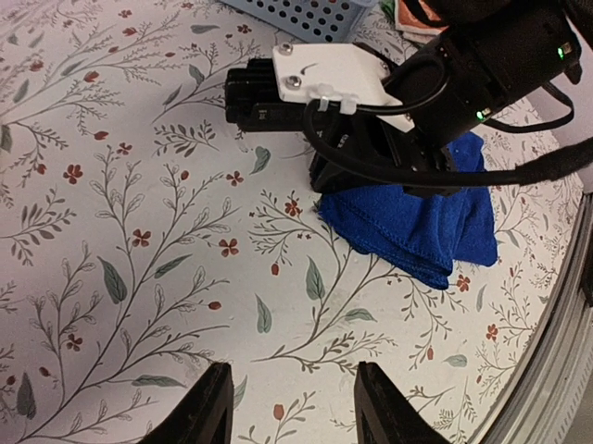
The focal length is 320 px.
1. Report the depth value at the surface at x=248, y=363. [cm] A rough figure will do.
19 cm
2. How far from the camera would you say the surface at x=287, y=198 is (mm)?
244 mm
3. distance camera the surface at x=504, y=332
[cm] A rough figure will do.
26 cm
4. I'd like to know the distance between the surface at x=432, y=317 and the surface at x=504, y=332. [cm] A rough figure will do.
11 cm
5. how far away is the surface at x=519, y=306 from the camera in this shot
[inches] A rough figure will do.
11 in
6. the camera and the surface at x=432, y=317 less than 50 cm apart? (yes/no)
Yes
